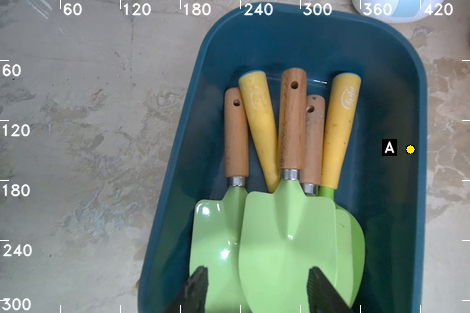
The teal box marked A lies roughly 12.4 cm from the fingertips.
